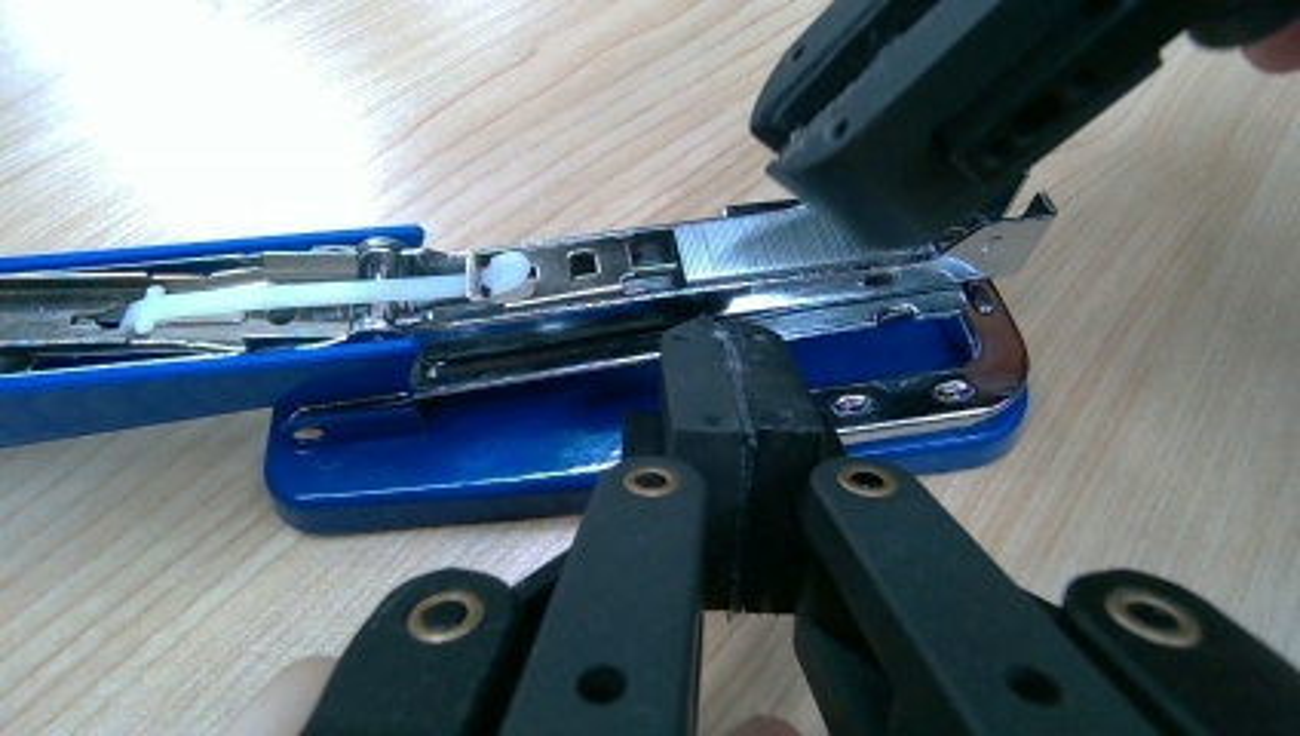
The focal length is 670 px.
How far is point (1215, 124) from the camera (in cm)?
17.9
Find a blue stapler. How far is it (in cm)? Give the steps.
Position in the image: (452, 369)
Edge pixels: (521, 247), (542, 513)
Span in pixels = √((542 − 521)² + (513 − 247)²) = 267 px
Physical span ≈ 4.3 cm
Distance = focal length × physical span / span in pixels = 670 × 4.3 / 267 = 10.8 cm
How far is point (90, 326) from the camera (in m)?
0.10
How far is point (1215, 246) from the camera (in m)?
0.15
